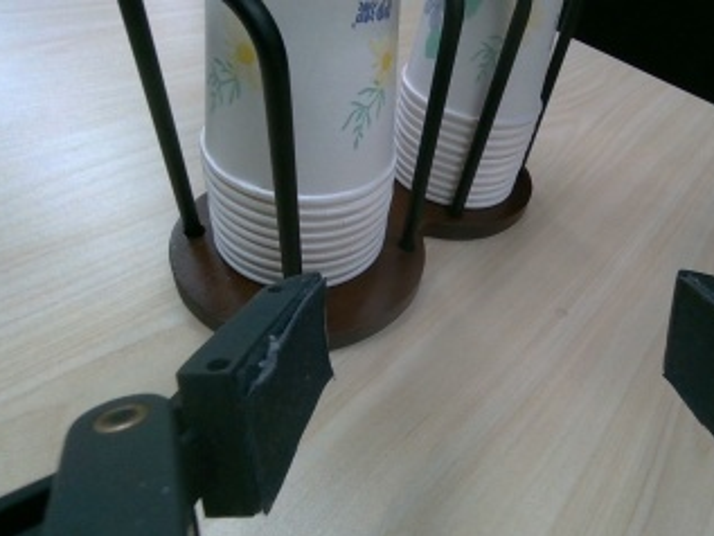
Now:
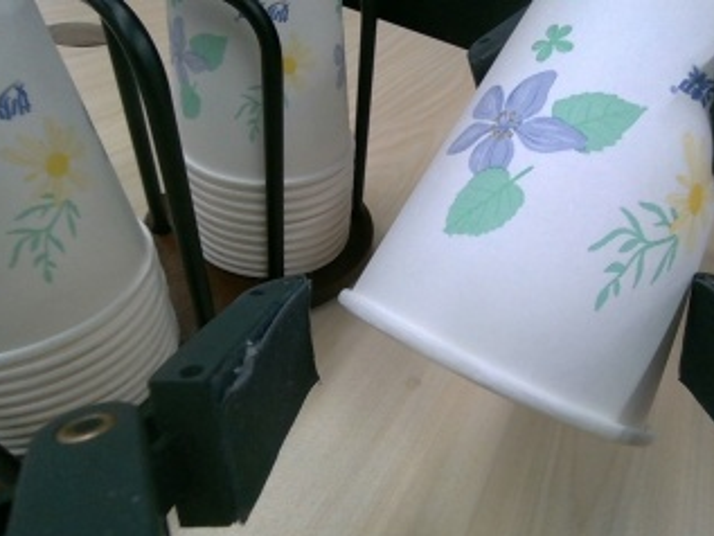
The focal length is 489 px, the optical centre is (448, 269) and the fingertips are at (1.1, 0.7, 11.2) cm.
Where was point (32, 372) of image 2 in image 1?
[323, 217]
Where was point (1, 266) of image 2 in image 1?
[338, 127]
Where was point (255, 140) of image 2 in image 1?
[480, 82]
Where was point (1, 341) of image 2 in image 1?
[316, 186]
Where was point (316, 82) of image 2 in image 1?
[539, 42]
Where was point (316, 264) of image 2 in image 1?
[489, 201]
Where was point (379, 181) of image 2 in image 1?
[533, 152]
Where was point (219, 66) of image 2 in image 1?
[474, 15]
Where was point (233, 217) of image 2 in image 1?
[441, 146]
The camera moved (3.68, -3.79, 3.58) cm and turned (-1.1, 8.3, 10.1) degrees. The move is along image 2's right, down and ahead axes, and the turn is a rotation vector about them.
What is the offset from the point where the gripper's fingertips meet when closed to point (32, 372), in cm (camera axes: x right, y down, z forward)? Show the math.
In image 1: (323, 217)
Lens distortion: small
Corrected for the turn = (323, 217) rotated by (1.1, -8.3, -10.1) degrees = (235, 235)
Shift in x = 235 - 32 = 203 px
Pixels from centre = 235 - 448 = -213 px
Depth = (focal length * move right - pixels from centre * move ahead) / shift = (489 * 3.68 - (-213) * 3.58) / 203 = (1799.52 - (-762.54)) / 203 = 2562.06 / 203 = 12.6 cm
Right of the camera = (x - centre x) * depth / focal length = (32 - 448) * 12.6 / 489 = -10.7 cm
Down from the camera = (y - centre y) * depth / focal length = (372 - 269) * 12.6 / 489 = 2.7 cm
Offset = (right, down, depth) - fingertips = (-10.7, 2.7, 12.6) - (1.1, 0.7, 11.2) = (-11.8, 2.0, 1.4) cm
Is that point where the fingertips would close? no
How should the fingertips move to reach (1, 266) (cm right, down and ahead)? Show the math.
In image 1: (338, 127)
Lens distortion: small
Corrected for the turn = (338, 127) rotated by (1.1, -8.3, -10.1) degrees = (234, 139)
Shift in x = 234 - 1 = 233 px
Pixels from centre = 234 - 448 = -214 px
Depth = (focal length * move right - pixels from centre * move ahead) / shift = (489 * 3.68 - (-214) * 3.58) / 233 = (1799.52 - (-766.12)) / 233 = 2565.64 / 233 = 11.0 cm
Right of the camera = (x - centre x) * depth / focal length = (1 - 448) * 11.0 / 489 = -10.1 cm
Down from the camera = (y - centre y) * depth / focal length = (266 - 269) * 11.0 / 489 = -0.1 cm
Offset = (right, down, depth) - fingertips = (-10.1, -0.1, 11.0) - (1.1, 0.7, 11.2) = (-11.2, -0.8, -0.2) cm
Is that point where the fingertips would close? no
